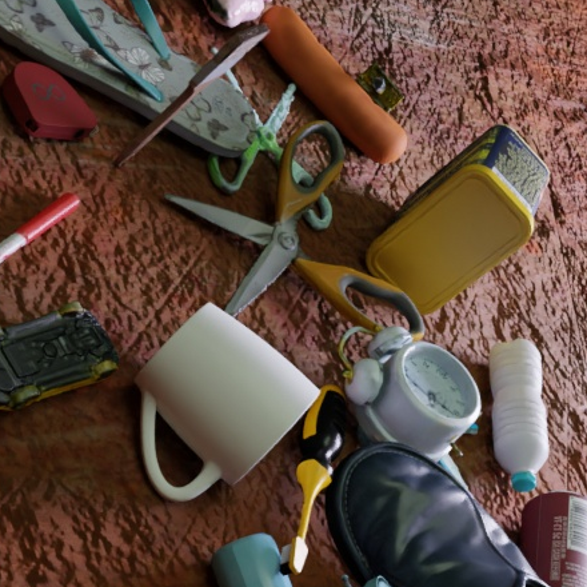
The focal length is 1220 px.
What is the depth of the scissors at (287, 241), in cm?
91.7
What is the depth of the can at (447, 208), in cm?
99.3
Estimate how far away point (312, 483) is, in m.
0.775
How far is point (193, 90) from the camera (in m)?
0.804
